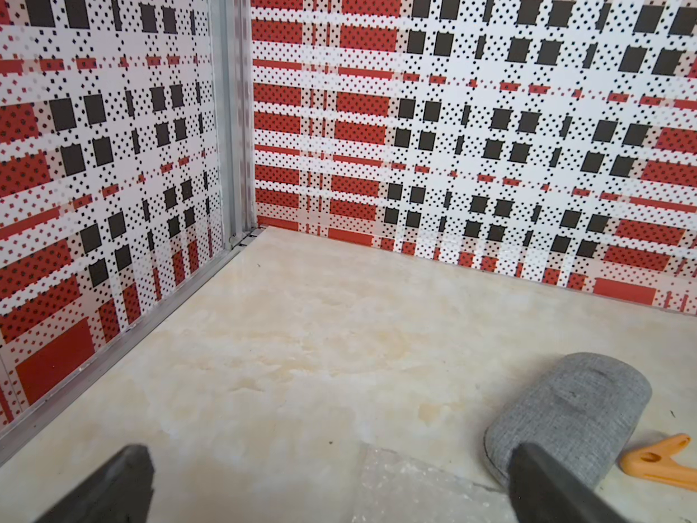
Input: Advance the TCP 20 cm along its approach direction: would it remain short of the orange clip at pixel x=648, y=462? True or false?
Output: False.
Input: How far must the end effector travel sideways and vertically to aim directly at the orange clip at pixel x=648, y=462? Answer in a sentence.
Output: The planar move that aligns the end effector with the orange clip at pixel x=648, y=462 is 21.3 cm right and 14.1 cm down.
